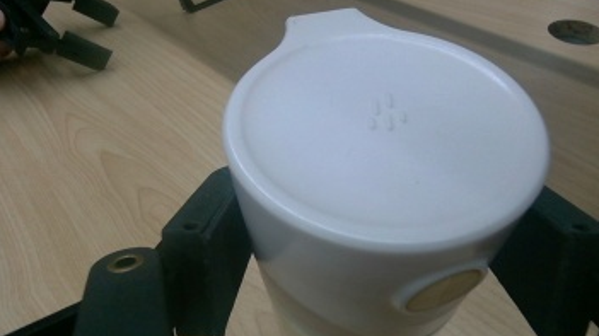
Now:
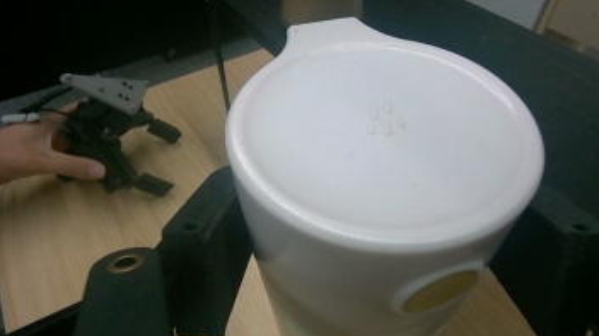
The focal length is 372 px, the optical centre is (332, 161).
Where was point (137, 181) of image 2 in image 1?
[56, 39]
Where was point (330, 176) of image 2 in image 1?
moved
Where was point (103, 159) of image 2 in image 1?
[4, 8]
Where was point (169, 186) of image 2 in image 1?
[106, 54]
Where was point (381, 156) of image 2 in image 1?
moved
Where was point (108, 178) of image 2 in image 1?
[14, 31]
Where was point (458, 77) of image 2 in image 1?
moved
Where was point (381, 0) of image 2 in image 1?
out of view
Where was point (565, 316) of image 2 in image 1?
on the gripper
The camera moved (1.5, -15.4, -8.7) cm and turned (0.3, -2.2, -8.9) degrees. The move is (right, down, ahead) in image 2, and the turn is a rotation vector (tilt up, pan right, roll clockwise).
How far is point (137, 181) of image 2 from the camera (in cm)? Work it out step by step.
In image 1: (56, 39)
Lens distortion: small
With the camera's turn undone = (56, 39) rotated by (-0.3, 2.2, 8.9) degrees = (99, 5)
Disparity in y = 5 - 181 = -176 px
Pixels from centre = 5 - 161 = -156 px
Depth = (focal length * move down - pixels from centre * move ahead) / disparity = (372 * (-15.4) - (-156) * (-8.7)) / (-176) = (-5728.8 - 1357.2) / (-176) = -7086 / (-176) = 40.3 cm
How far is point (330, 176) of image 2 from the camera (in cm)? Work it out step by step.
In image 1: it moved, so can't triangulate
Depth by eye ≈ 6.4 cm
